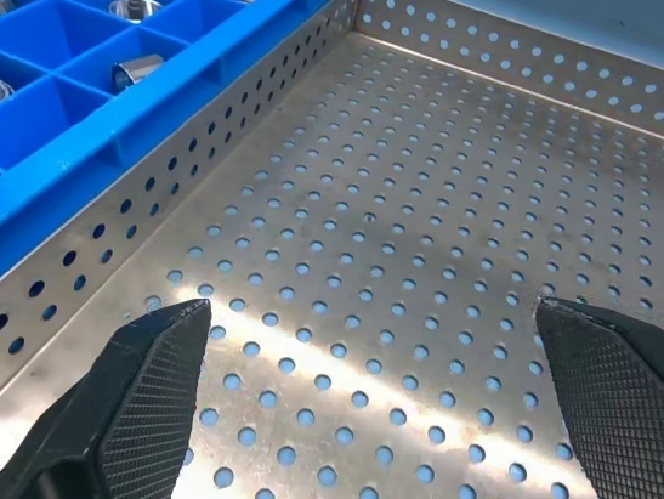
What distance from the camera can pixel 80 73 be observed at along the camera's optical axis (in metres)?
0.23

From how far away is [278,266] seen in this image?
8.97 inches

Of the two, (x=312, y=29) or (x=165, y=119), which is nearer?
(x=165, y=119)

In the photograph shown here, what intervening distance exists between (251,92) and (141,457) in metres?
0.23

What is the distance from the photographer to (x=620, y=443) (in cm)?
7.5

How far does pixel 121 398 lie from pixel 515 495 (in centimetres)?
16.7

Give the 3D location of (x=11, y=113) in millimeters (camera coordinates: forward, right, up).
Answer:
(205, -140, 60)

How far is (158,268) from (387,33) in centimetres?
26.7

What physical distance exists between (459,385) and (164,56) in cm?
22.6

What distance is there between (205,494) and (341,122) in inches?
8.94

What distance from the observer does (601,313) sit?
8.6cm

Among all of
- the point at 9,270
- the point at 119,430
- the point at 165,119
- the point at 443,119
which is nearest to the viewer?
the point at 119,430

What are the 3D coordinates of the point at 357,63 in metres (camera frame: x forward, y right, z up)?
(0.356, 0.018, 0.137)

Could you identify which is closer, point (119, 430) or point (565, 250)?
point (119, 430)

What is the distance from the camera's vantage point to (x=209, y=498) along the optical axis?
0.16 meters

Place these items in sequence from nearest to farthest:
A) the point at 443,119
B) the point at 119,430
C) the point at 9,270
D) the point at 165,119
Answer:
the point at 119,430 < the point at 9,270 < the point at 165,119 < the point at 443,119

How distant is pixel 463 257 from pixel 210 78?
0.15 meters

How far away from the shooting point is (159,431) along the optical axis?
7.2cm

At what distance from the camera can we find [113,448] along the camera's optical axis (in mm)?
59

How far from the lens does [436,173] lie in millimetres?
292

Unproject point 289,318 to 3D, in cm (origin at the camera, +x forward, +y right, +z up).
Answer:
(21.1, -1.9, -3.0)

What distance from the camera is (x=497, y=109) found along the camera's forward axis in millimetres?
347

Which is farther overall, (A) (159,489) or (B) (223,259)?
(B) (223,259)
